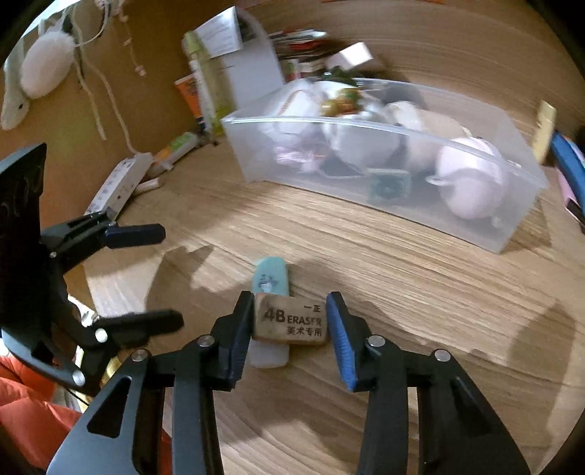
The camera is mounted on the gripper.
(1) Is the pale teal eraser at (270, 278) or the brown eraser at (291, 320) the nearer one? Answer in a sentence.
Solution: Between the pale teal eraser at (270, 278) and the brown eraser at (291, 320), the lens is nearest to the brown eraser.
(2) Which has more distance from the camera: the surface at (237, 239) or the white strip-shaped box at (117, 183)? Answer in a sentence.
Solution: Between the white strip-shaped box at (117, 183) and the surface at (237, 239), the more distant from the lens is the white strip-shaped box at (117, 183).
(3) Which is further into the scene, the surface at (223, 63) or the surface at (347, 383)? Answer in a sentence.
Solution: Of the surface at (223, 63) and the surface at (347, 383), the one with the larger depth is the surface at (223, 63).
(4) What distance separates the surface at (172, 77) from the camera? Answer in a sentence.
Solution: In camera coordinates, the surface at (172, 77) has a depth of 0.311 m.
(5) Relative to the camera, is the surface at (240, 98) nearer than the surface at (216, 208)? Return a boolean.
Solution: False
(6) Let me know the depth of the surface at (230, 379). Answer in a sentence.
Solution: The surface at (230, 379) appears at a camera distance of 0.064 m.
